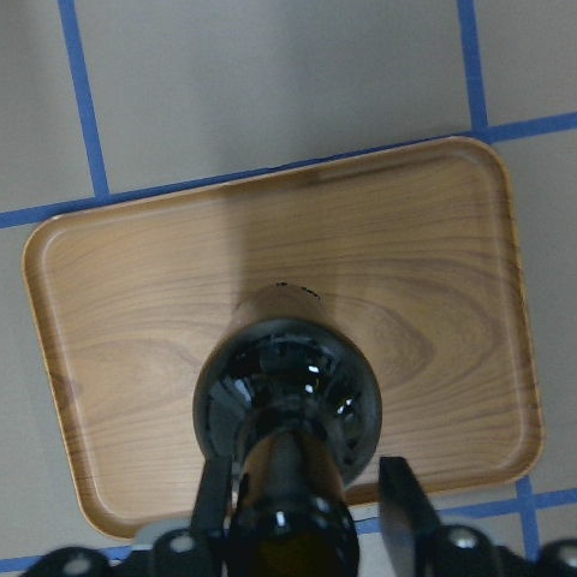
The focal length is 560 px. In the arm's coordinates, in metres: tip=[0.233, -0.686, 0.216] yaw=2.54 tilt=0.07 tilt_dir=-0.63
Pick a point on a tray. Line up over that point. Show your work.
Tray: at (400, 235)
Where the gripper would land: (304, 345)
Gap right in the image ≈ 0.062 m
Gap up in the image ≈ 0.072 m
Image right, in the arm's axes = (cos(yaw), sin(yaw)) = (cos(2.54), sin(2.54)) = (-0.824, 0.566)
Image up, in the arm's axes = (-sin(yaw), cos(yaw)) = (-0.566, -0.824)
Move = gap right × image right + gap up × image up = 0.062 × (-0.824, 0.566) + 0.072 × (-0.566, -0.824) = (-0.092, -0.024) m
Target = tip + move = (0.233, -0.686) + (-0.092, -0.024) = (0.141, -0.710) m
Distance to move = √((-0.092)² + (-0.024)²) = 0.095 m
Lined up to begin with (within 0.02 m)? 0.095 ≥ 0.02, so no
